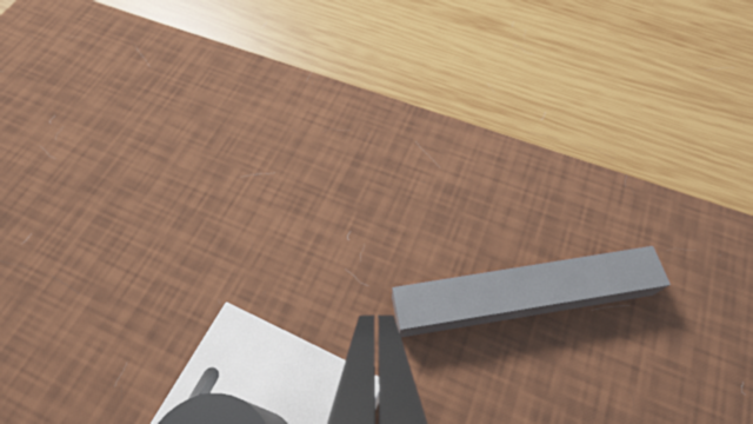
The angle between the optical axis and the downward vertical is 27°.
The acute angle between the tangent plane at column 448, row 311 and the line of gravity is 90°.
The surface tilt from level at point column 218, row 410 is 0°.
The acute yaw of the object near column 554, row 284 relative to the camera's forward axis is 82°.
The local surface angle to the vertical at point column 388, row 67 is 90°.
